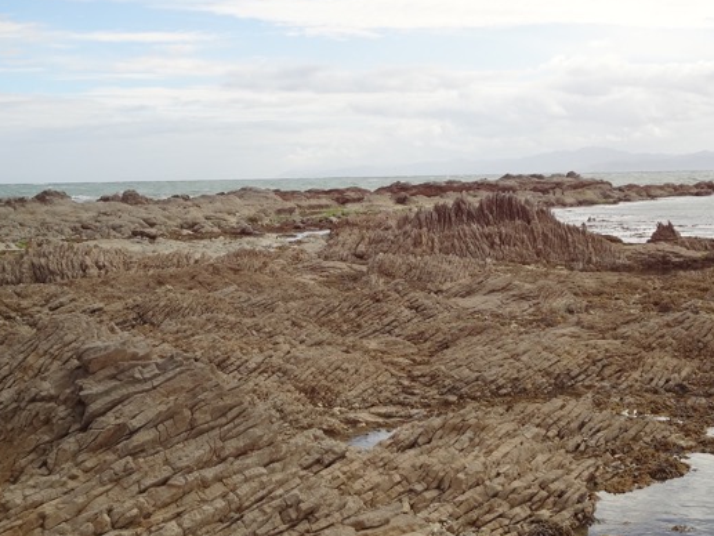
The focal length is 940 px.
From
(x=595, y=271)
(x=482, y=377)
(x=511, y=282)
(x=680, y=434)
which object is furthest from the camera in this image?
(x=595, y=271)

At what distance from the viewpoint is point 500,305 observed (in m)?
27.9

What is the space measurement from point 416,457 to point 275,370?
6.46m

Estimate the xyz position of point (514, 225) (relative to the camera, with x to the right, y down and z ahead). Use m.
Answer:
(7.05, -1.89, 42.09)

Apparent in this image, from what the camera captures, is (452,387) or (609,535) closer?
(609,535)

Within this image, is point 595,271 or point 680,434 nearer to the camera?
point 680,434

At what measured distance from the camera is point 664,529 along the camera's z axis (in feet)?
43.9

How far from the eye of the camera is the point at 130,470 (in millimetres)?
11970

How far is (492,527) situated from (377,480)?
68.1 inches

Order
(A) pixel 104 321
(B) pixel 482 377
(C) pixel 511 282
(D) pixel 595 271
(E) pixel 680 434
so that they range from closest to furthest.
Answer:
(E) pixel 680 434 < (B) pixel 482 377 < (A) pixel 104 321 < (C) pixel 511 282 < (D) pixel 595 271

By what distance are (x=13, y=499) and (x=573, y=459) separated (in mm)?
8958

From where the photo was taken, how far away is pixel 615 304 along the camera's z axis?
2871 centimetres

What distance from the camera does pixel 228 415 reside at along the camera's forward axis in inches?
522

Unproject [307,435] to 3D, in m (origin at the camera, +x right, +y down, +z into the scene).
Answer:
(-0.75, 2.53, 14.25)

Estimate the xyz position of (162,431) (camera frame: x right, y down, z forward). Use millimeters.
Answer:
(-2617, 2201, 12776)

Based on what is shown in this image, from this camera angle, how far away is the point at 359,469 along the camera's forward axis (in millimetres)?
13485

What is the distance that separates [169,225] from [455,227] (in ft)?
75.6

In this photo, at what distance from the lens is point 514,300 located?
2840cm

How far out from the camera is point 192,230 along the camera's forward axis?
58.2 meters

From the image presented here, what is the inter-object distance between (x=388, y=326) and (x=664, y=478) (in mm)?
11060

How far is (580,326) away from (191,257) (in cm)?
1755

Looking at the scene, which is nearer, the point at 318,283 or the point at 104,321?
the point at 104,321

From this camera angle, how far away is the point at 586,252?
39.5 meters
